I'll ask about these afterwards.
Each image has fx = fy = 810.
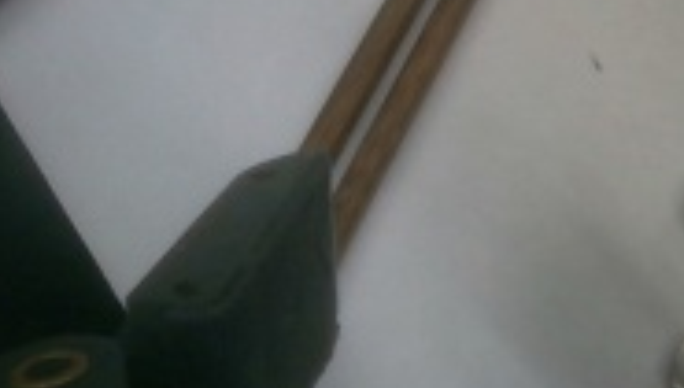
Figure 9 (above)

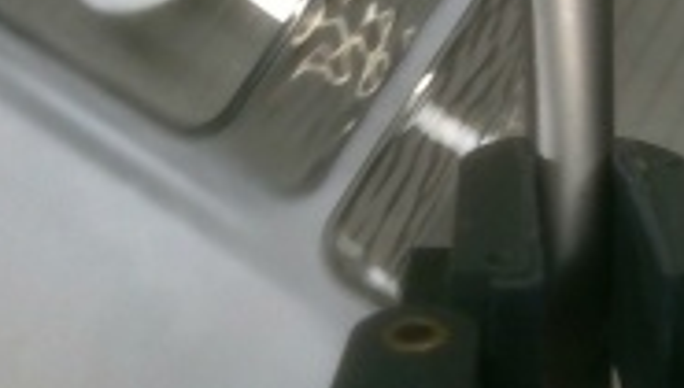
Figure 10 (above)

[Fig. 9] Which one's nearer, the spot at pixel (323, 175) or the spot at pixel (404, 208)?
The spot at pixel (323, 175)
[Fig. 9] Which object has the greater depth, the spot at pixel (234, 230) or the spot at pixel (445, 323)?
The spot at pixel (445, 323)
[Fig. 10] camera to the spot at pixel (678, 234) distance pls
7.2 cm
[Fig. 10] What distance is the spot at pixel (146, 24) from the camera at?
27.7 cm
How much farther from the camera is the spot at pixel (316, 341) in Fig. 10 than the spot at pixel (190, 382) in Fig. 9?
17.3 cm
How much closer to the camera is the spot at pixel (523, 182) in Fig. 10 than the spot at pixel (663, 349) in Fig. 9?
4.9 cm
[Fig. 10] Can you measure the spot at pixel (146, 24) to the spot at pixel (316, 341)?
11.8 cm
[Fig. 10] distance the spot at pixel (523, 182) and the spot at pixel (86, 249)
20.7 cm
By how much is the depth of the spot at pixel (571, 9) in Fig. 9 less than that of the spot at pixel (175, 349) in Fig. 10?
10.7 cm
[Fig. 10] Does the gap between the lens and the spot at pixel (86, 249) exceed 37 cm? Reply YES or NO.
NO
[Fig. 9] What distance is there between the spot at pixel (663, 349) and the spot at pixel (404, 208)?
5.2 cm
